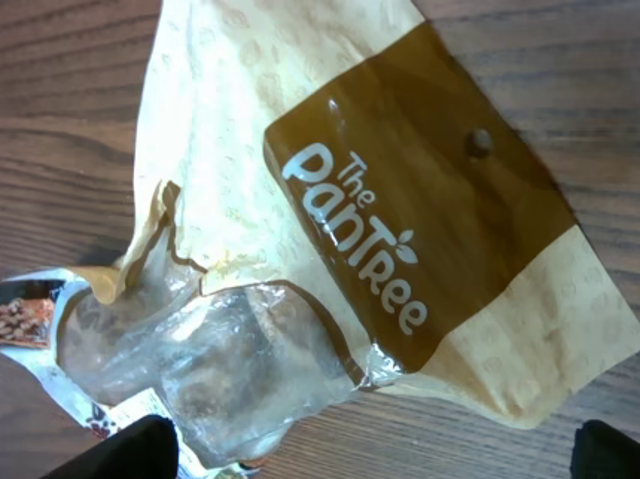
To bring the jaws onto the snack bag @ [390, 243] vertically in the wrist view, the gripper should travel 2cm up.
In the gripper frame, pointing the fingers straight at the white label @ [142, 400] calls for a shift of 8cm to the left and 4cm down.
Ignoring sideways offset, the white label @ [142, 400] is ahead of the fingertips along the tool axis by 6cm.
